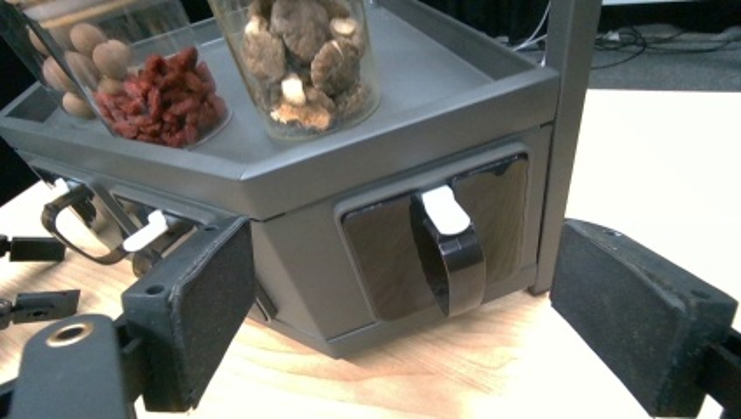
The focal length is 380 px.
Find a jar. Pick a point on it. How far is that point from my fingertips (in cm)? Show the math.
Where the fingertips would meet: pixel (399, 231), depth: about 11.2 cm
Jar: pixel (297, 39), depth: about 15.3 cm
Forward = object depth - fingertip depth = 15.3 - 11.2 = 4.1 cm
Right of the fingertips: about -3.8 cm
Down from the fingertips: about -7.5 cm
Straight-line distance = sqrt(forward^2 + right^2 + down^2) = sqrt(4.1^2 + (-3.8)^2 + (-7.5)^2) = 9.4 cm
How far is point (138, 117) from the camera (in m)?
0.19
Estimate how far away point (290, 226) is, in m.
0.15
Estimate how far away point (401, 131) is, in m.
0.14
